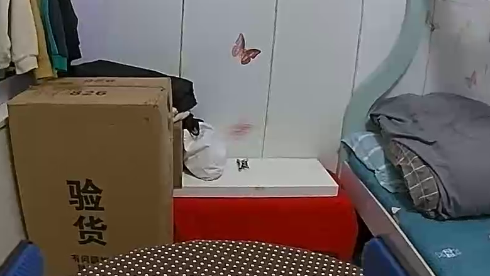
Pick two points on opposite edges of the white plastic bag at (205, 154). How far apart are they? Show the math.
Actual span ≈ 23.7 cm
Endpoints: (205, 123), (205, 179)
Span in pixels = 179 - 123 = 56 px
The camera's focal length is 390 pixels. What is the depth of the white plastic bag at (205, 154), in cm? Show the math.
Distance from the camera = focal length * actual span / span in pixels = 390 * 23.7 / 56 = 165.1 cm
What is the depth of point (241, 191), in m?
1.523
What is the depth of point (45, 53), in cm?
118.5
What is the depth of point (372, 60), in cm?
167.3
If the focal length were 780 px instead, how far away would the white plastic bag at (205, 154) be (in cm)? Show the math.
Distance from the camera = focal length * actual span / span in pixels = 780 * 23.7 / 56 = 330.1 cm
